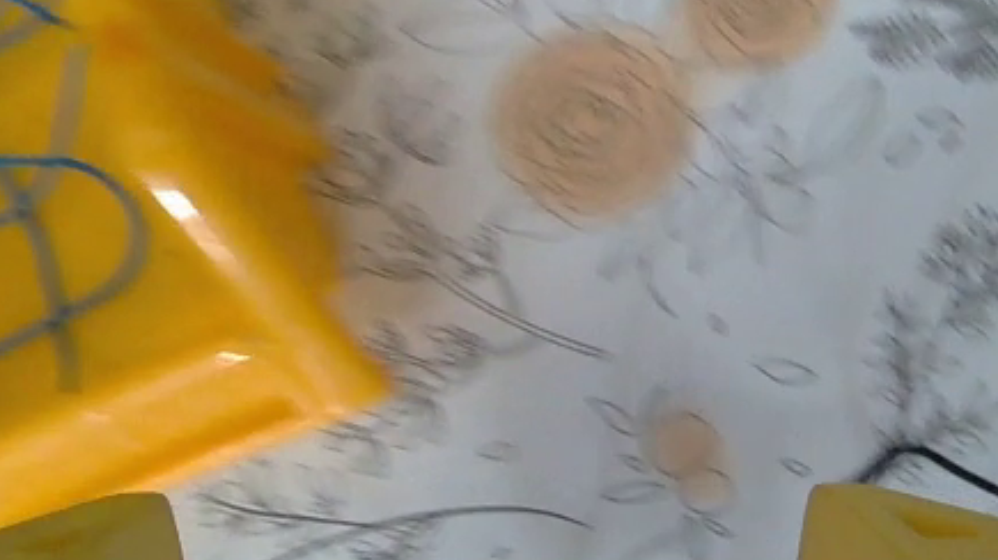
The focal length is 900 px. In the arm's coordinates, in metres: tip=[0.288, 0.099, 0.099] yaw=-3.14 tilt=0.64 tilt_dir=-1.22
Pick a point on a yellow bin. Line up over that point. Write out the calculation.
Yellow bin: pixel (37, 265)
Where the gripper would land: (593, 435)
Offset right in the picture: about -0.122 m
Offset up in the picture: about 0.036 m
Picture right, in the arm's axes = (cos(yaw), sin(yaw)) = (cos(-3.14), sin(-3.14)) = (-1.000, -0.002)
Picture up, in the arm's axes = (-sin(yaw), cos(yaw)) = (0.002, -1.000)
Move = offset right * picture right + offset up * picture up = -0.122 * (-1.000, -0.002) + 0.036 * (0.002, -1.000) = (0.122, -0.036) m
Target = tip + move = (0.288, 0.099) + (0.122, -0.036) = (0.410, 0.063) m
Distance to move = sqrt(0.122^2 + (-0.036)^2) = 0.127 m
Already lined up (within 0.02 m)? 0.127 >= 0.02, so no
